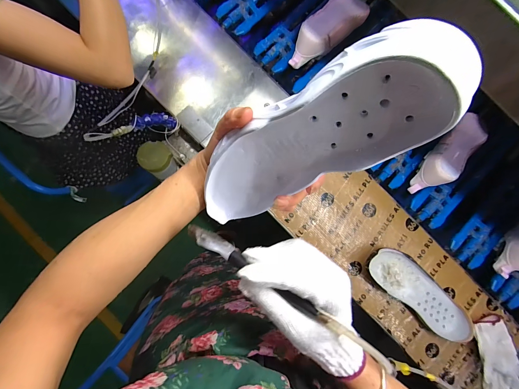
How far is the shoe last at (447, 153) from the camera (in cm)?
61.3
